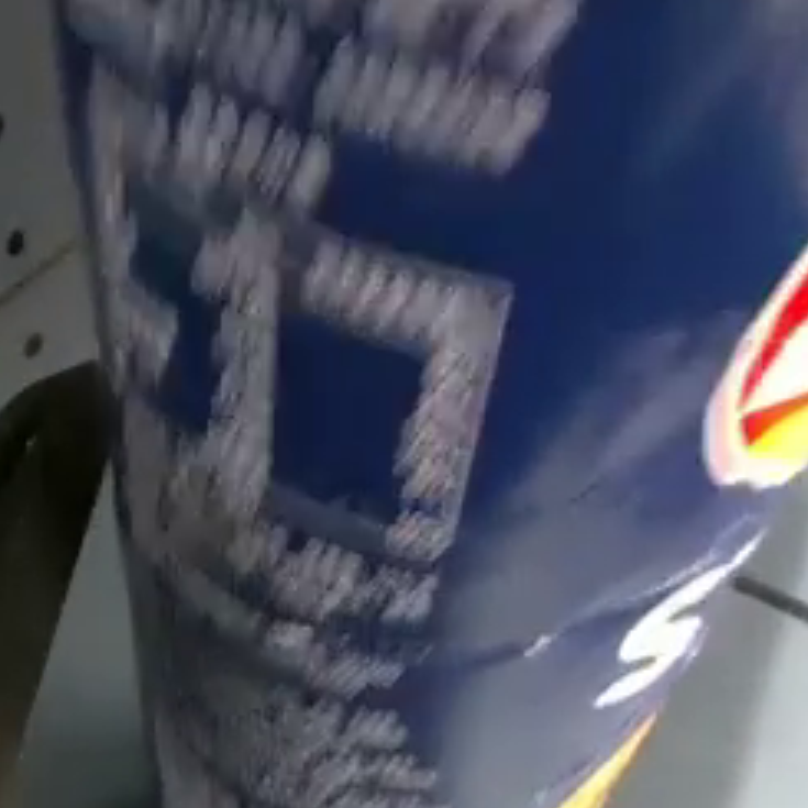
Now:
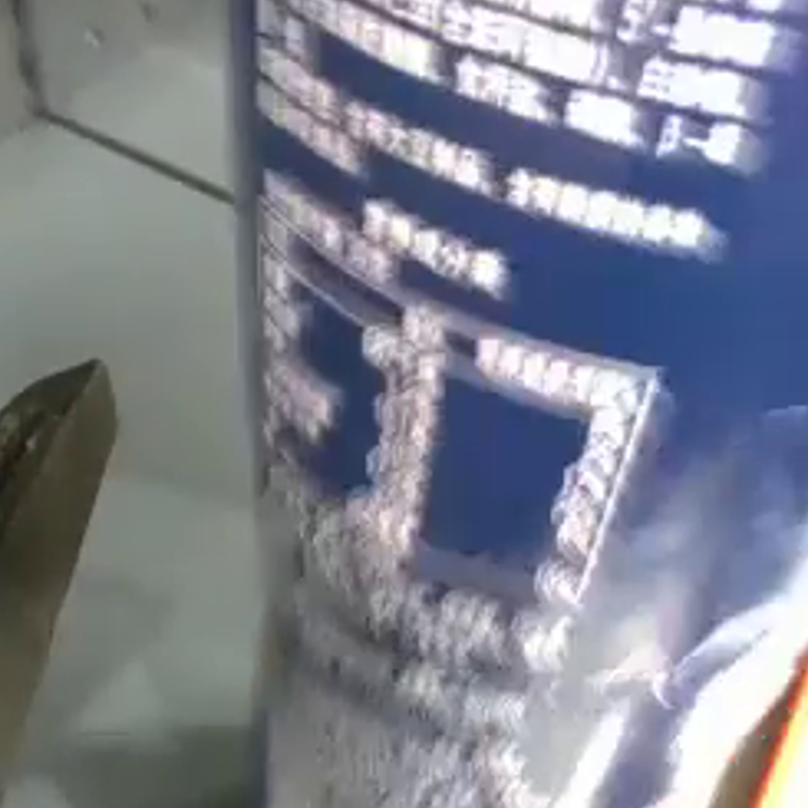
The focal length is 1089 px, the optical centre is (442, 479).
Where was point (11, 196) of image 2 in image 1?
hidden
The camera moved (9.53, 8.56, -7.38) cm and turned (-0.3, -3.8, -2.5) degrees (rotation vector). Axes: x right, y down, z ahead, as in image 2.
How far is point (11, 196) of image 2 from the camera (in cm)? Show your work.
In image 1: hidden, so can't triangulate
Depth ≈ 28.8 cm
